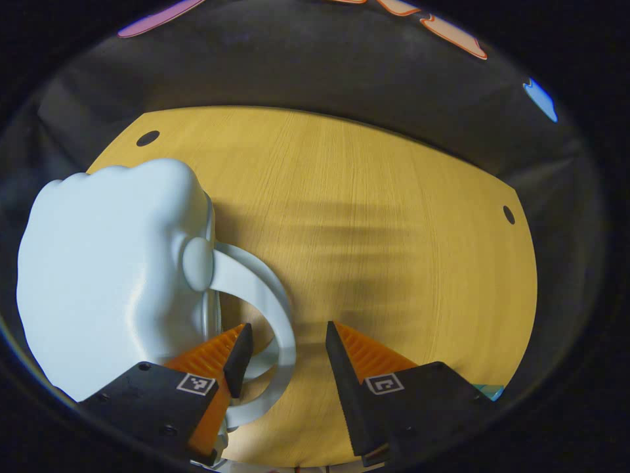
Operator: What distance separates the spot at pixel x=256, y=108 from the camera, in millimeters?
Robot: 362
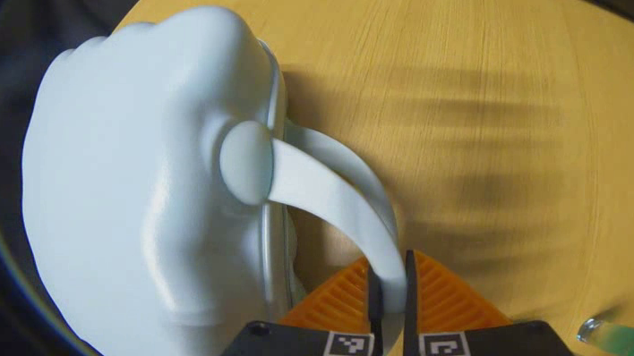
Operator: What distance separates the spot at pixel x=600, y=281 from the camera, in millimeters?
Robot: 172
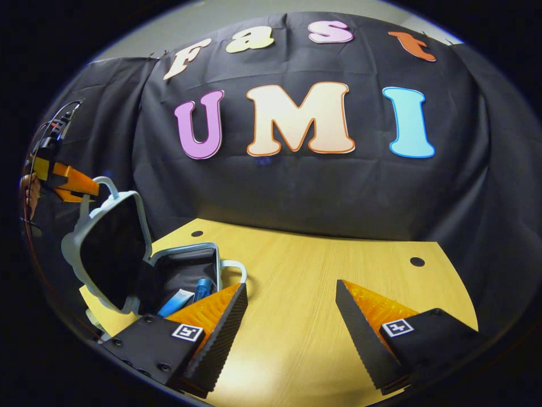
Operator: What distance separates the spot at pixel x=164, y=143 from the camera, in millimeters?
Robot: 826
